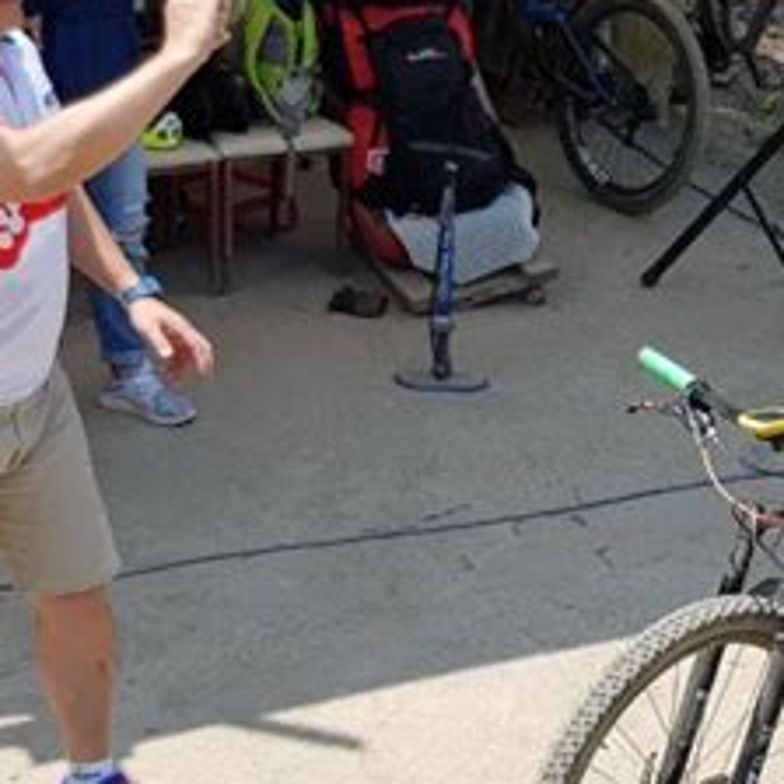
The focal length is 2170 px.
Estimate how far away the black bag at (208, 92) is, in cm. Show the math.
Opposite edges: (182, 126), (249, 87)
True size ≈ 22.6 cm
Size in pixels = √((249 − 182)² + (126 − 87)²) = 78 px
Distance from the camera = focal length × true size ÷ size in pixels = 2170 × 22.6 ÷ 78 = 628.7 cm
